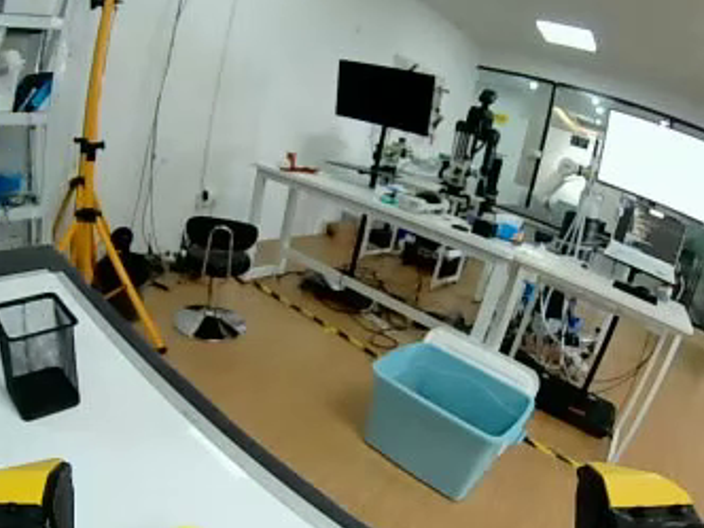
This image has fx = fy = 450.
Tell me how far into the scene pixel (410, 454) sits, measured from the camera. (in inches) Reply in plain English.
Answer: Pixel (410, 454) lies at roughly 57.1 in from the camera.
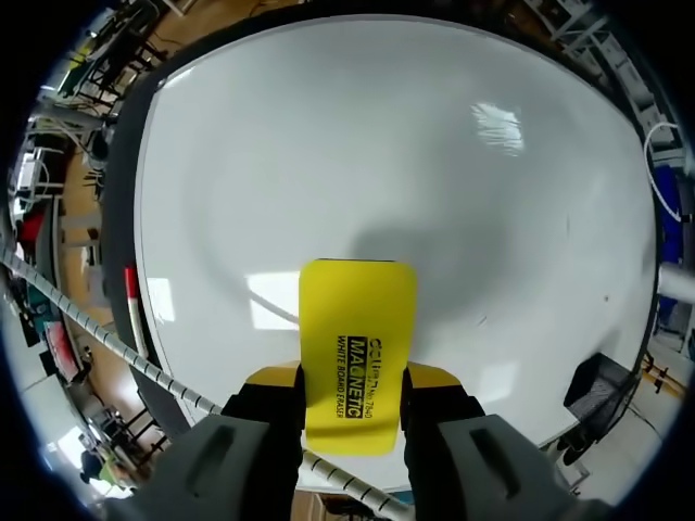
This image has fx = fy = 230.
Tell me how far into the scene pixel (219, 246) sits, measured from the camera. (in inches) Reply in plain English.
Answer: Pixel (219, 246) lies at roughly 6.4 in from the camera.
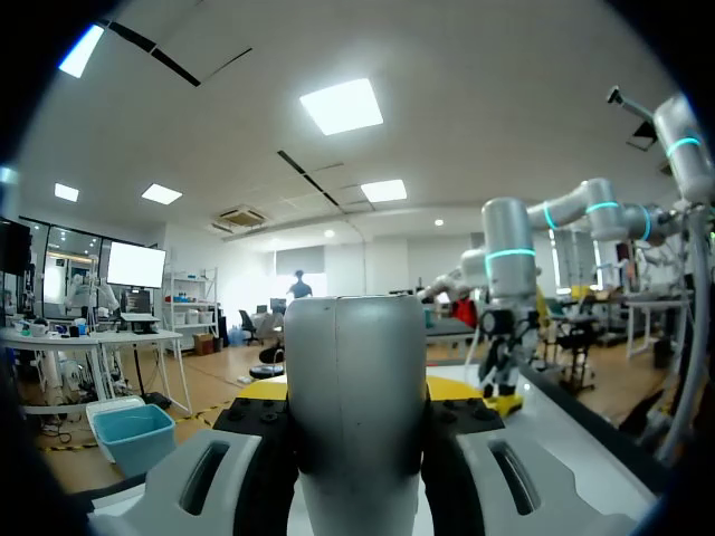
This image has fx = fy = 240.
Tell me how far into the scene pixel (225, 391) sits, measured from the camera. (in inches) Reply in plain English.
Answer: Pixel (225, 391) lies at roughly 81.7 in from the camera.
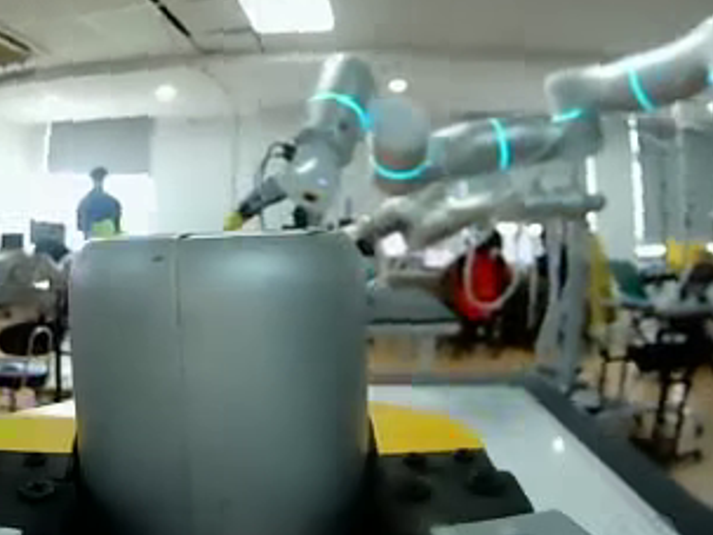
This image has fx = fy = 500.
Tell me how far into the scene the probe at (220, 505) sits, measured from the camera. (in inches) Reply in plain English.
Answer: The probe at (220, 505) lies at roughly 2.7 in from the camera.
